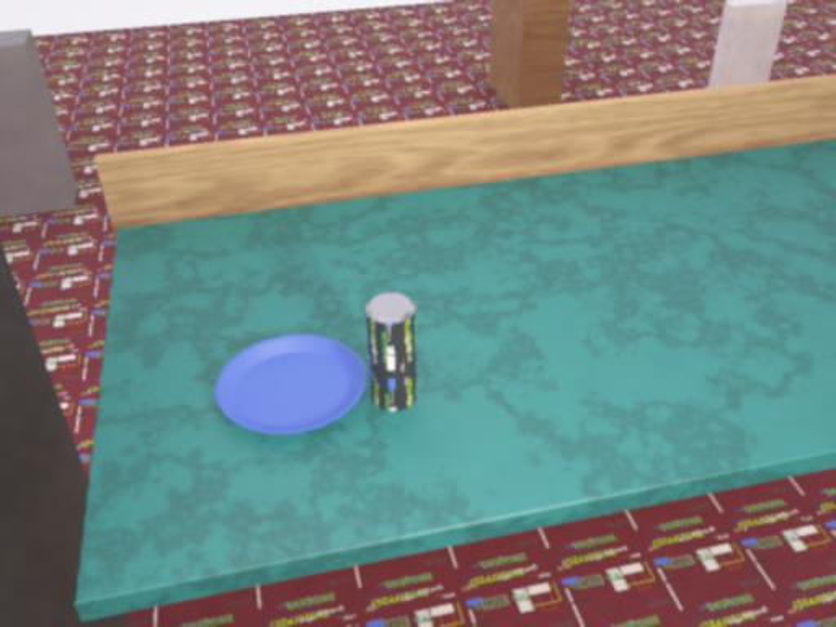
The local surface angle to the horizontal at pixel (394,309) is 2 degrees.
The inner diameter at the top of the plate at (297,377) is 16.8 centimetres.
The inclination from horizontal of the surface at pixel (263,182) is 90 degrees.
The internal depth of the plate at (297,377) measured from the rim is 1.1 centimetres.
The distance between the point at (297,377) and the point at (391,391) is 13.2 centimetres.
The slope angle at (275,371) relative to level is 0 degrees.
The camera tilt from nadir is 53 degrees.
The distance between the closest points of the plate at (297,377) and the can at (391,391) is 0.7 centimetres.
